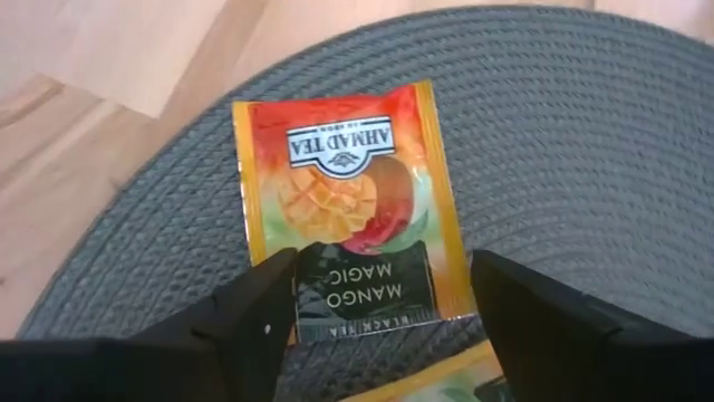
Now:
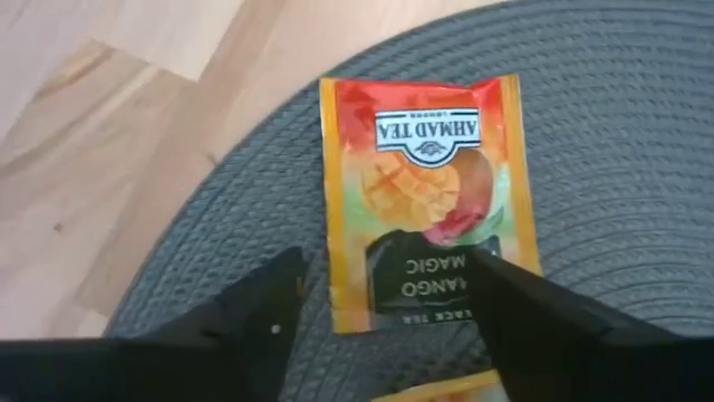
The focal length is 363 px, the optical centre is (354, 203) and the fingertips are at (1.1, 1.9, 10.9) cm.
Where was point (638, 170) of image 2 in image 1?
[542, 169]
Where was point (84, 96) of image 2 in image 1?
[31, 134]
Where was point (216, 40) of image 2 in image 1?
[181, 70]
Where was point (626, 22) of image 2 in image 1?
[522, 32]
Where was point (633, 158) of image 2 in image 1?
[536, 157]
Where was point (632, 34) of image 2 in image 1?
[528, 42]
